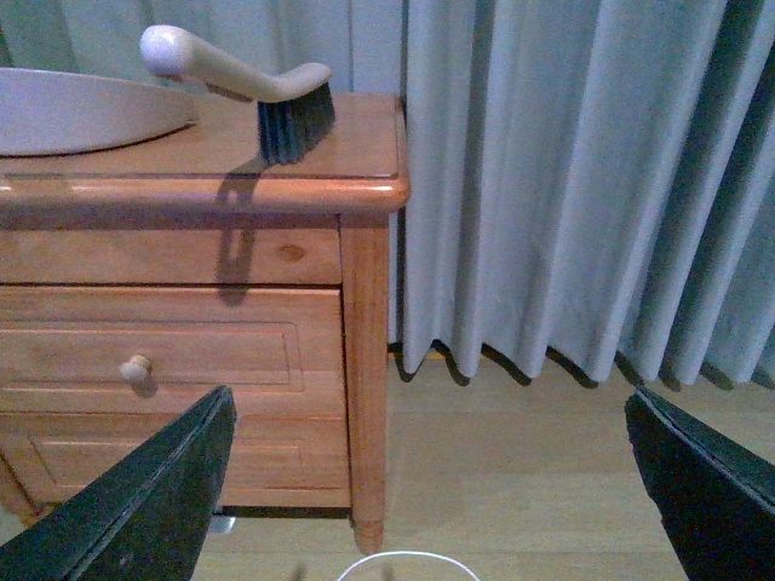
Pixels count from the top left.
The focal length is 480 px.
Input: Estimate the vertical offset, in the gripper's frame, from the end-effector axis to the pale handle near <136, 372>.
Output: 20.6 cm down.
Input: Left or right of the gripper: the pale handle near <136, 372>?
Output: Left!
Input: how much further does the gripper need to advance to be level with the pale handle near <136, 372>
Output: Approximately 26.3 cm.
